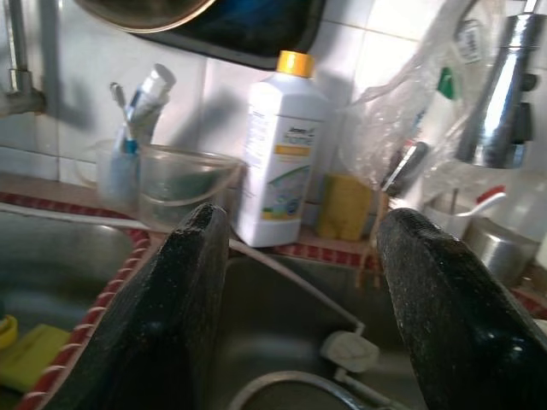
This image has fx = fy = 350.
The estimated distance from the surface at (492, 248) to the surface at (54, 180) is 62.0 centimetres.
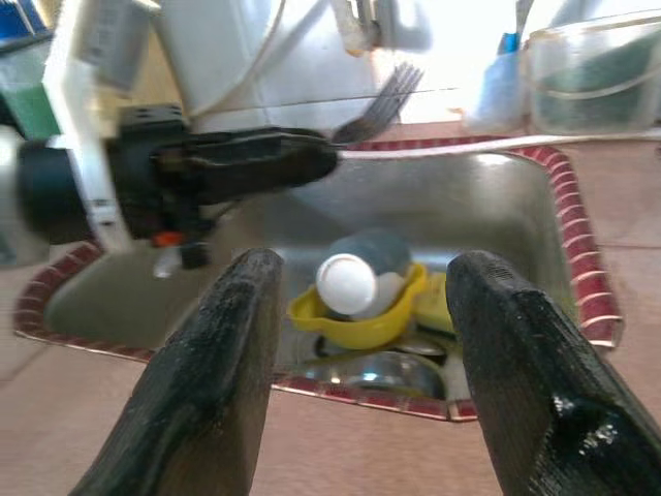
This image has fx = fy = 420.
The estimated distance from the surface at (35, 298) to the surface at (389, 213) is 36.4 centimetres.
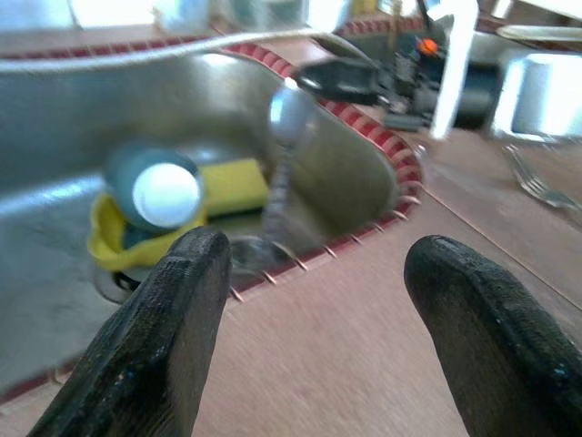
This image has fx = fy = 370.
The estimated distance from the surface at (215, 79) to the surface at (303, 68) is 19.1 centimetres.
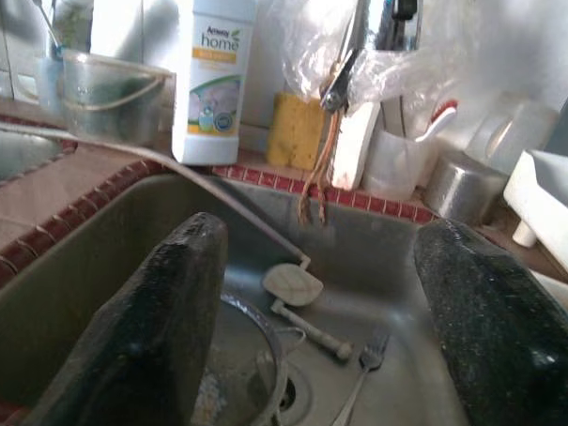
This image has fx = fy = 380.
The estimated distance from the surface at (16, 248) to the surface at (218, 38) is 26.5 centimetres.
